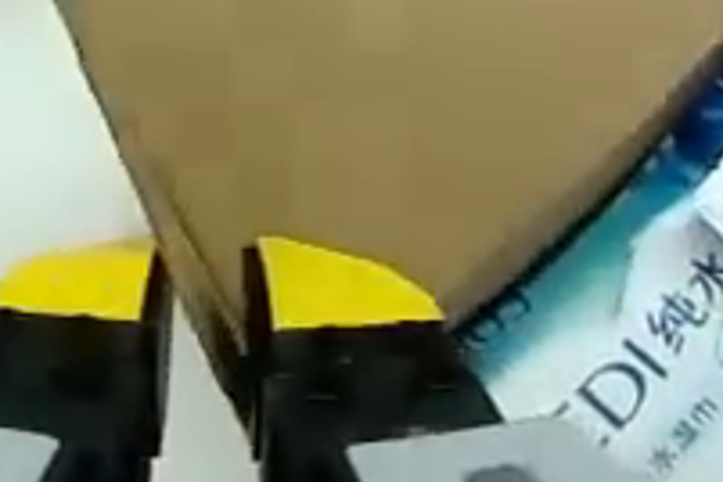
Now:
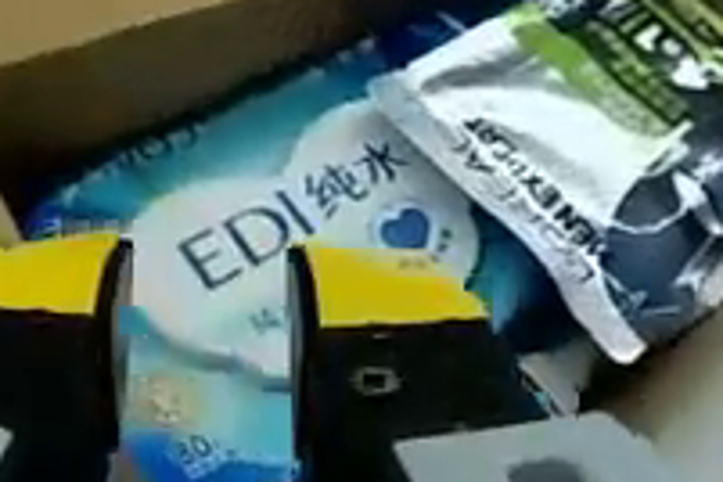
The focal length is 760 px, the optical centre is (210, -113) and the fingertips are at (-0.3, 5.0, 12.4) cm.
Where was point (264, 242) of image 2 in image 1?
[623, 402]
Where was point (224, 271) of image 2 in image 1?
[587, 442]
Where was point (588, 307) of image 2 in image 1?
out of view
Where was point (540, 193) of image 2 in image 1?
out of view
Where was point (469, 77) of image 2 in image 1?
out of view
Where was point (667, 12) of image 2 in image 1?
out of view
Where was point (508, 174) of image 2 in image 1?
out of view
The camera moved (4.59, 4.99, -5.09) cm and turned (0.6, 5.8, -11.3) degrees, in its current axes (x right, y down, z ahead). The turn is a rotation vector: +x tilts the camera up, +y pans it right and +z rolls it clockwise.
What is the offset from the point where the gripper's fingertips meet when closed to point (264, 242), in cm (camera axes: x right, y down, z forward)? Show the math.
Match in image 1: (623, 402)
Lens distortion: too large to triangulate
Depth by eye: about 19.4 cm
Right of the camera: about 1.5 cm
Down from the camera: about 9.8 cm
Offset = (right, down, depth) - fingertips = (1.5, 9.8, 19.4) - (-0.3, 5.0, 12.4) = (1.8, 4.8, 7.0) cm
Would closing now pinch that exact spot? no
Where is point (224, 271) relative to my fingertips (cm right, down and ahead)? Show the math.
Match in image 1: (587, 442)
Lens distortion: too large to triangulate
Depth by eye: about 18.6 cm
Right of the camera: about 0.4 cm
Down from the camera: about 10.3 cm
Offset = (right, down, depth) - fingertips = (0.4, 10.3, 18.6) - (-0.3, 5.0, 12.4) = (0.7, 5.3, 6.2) cm
Would closing now pinch that exact spot? no
